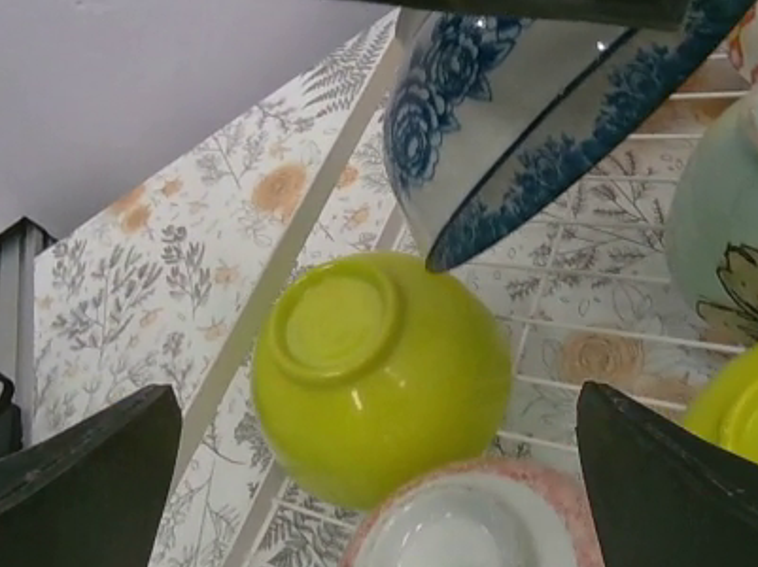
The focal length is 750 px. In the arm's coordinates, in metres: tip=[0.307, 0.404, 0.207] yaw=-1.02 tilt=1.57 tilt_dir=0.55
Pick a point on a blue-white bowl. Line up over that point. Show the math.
Blue-white bowl: pixel (505, 108)
Where the gripper would land: (506, 547)
Offset right in the picture ≈ 0.040 m
Offset up in the picture ≈ 0.046 m
Picture right, in the arm's axes = (cos(yaw), sin(yaw)) = (cos(-1.02), sin(-1.02)) = (0.523, -0.852)
Picture up, in the arm's axes = (-sin(yaw), cos(yaw)) = (0.852, 0.523)
Move = offset right × picture right + offset up × picture up = 0.040 × (0.523, -0.852) + 0.046 × (0.852, 0.523) = (0.060, -0.010) m
Target = tip + move = (0.307, 0.404) + (0.060, -0.010) = (0.367, 0.394) m
Distance to move = √(0.060² + (-0.010)²) = 0.061 m
Lined up already (within 0.02 m)? 0.061 ≥ 0.02, so no
